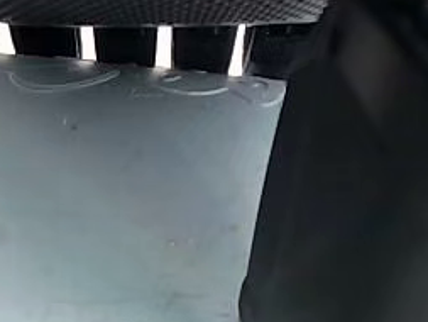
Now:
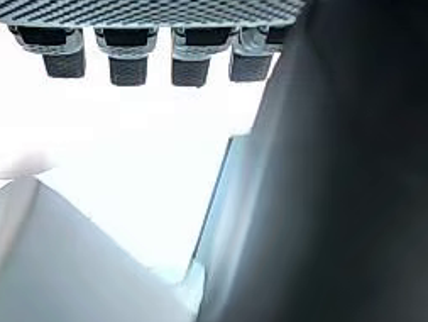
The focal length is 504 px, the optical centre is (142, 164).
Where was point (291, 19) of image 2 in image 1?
on the gripper
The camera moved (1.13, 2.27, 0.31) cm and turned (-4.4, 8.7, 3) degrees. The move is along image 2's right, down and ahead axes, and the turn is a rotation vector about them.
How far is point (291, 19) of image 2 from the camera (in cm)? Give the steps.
Same point in image 1: it moves with the camera, so can't triangulate
Depth: about 7.5 cm
